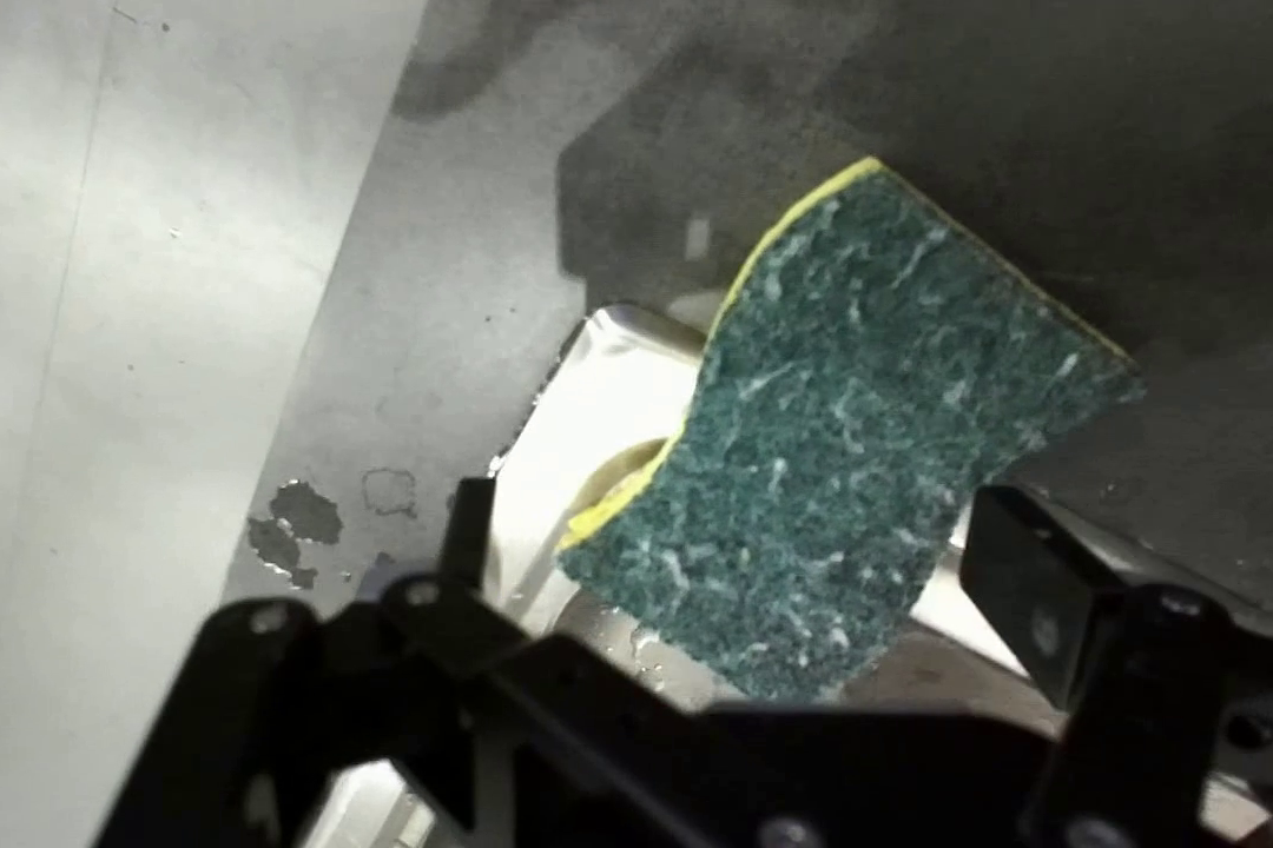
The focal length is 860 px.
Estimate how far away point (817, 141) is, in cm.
18.8
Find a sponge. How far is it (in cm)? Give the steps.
Position in the image: (837, 448)
Edges: (688, 654), (998, 257)
Size in the image = √((998 - 688)² + (654 - 257)²) = 504 px
Actual size ≈ 10.6 cm
Distance from the camera = focal length · actual size / size in the image = 860 · 10.6 / 504 = 18.1 cm
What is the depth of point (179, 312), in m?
1.232
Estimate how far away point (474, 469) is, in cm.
23.5
